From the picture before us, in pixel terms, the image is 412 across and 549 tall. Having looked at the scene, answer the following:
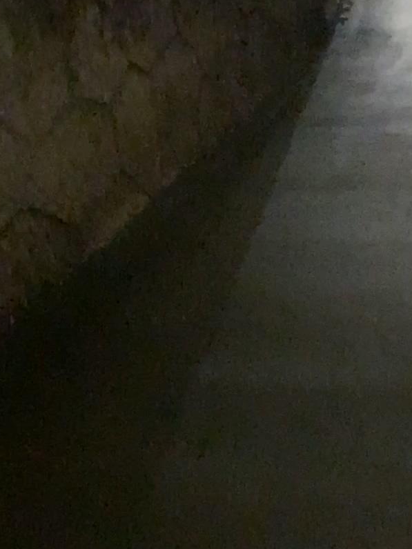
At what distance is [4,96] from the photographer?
3.39 m

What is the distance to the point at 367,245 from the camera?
3629mm

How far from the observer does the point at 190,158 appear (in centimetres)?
467

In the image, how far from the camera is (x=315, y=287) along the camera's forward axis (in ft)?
11.1

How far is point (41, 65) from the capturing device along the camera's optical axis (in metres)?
3.59

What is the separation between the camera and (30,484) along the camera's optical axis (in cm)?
264

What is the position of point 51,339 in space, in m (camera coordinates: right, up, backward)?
(-0.46, -0.19, -3.34)

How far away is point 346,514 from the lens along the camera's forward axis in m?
2.34

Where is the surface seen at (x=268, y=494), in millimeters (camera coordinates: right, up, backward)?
(141, -491, -2453)

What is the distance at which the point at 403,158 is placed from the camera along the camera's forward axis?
14.2ft

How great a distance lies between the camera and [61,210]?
3732mm

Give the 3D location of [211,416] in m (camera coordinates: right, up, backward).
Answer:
(0.02, -0.36, -2.79)
